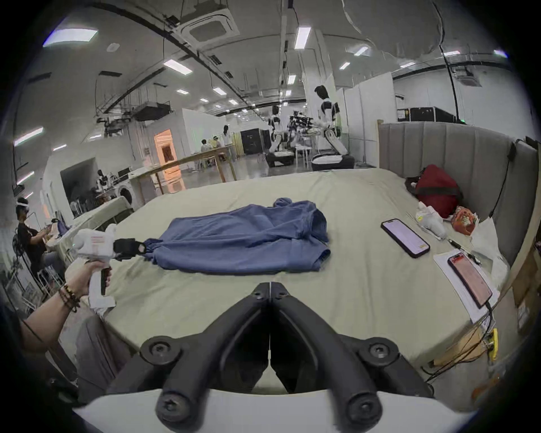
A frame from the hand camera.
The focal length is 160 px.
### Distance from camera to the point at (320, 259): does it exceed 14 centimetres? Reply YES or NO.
YES

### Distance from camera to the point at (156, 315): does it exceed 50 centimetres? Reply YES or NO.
NO

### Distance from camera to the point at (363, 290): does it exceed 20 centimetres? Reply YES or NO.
YES

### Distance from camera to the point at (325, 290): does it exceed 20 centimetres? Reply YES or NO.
YES

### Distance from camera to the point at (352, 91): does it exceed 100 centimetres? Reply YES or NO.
YES

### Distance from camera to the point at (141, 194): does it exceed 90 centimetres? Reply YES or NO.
YES

